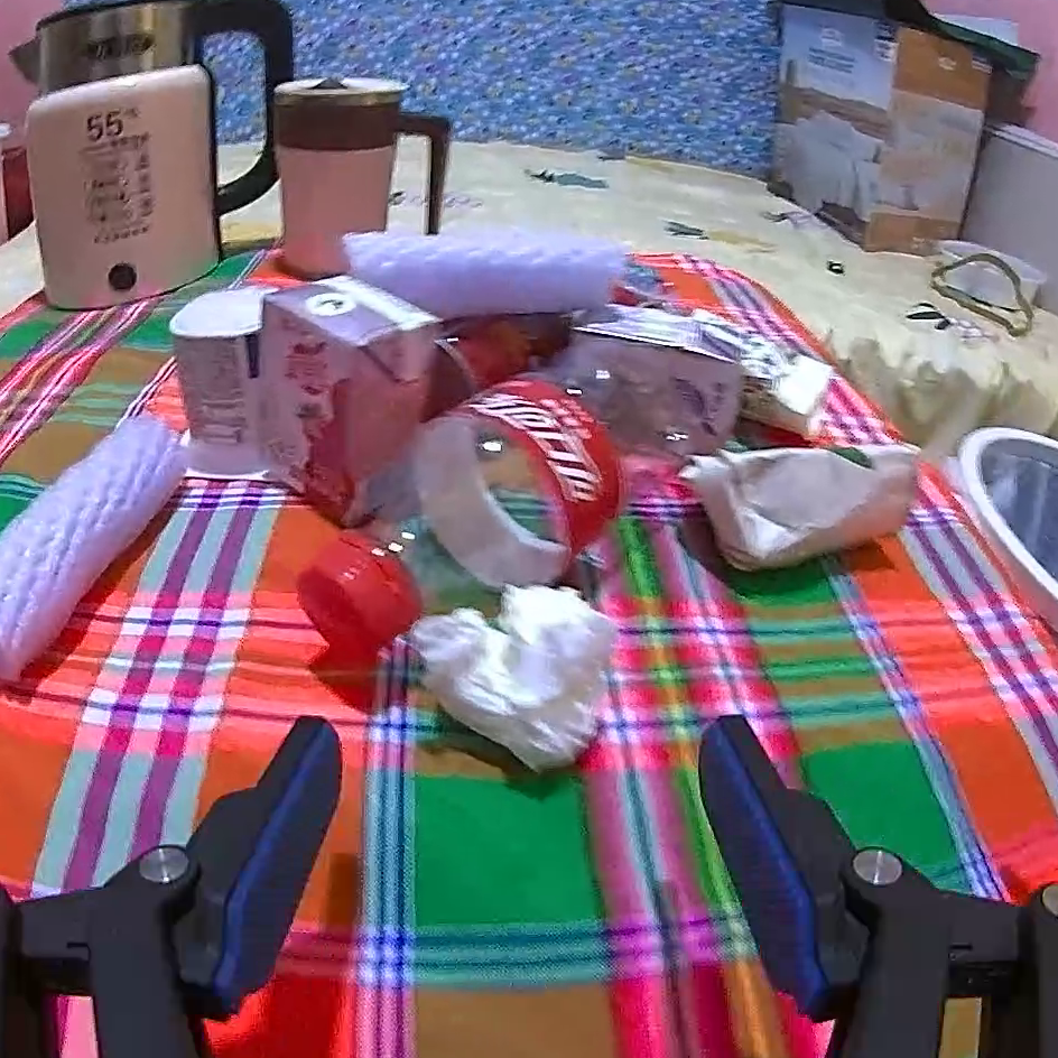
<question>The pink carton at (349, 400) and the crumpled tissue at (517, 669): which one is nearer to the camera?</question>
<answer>The crumpled tissue</answer>
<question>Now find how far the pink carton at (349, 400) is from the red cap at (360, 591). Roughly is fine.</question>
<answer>3 inches</answer>
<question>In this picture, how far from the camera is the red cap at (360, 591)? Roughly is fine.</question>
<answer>6 inches</answer>
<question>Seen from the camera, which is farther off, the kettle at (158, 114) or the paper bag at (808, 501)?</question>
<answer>The kettle</answer>
